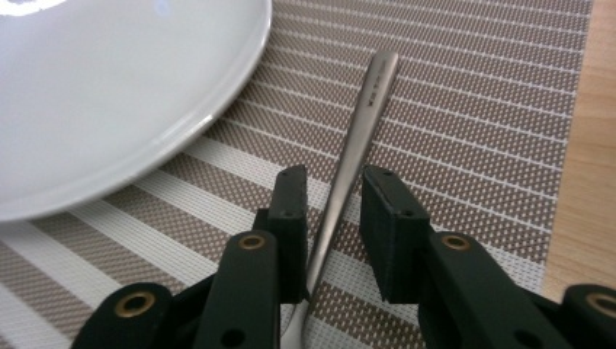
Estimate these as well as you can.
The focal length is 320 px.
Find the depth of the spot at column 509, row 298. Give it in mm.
53 mm

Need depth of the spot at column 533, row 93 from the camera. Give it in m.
0.130 m

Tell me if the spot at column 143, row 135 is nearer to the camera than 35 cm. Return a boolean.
True

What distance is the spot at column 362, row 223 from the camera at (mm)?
110 mm

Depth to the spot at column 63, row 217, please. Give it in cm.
13.5 cm

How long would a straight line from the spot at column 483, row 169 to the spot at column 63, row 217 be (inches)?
6.8 in

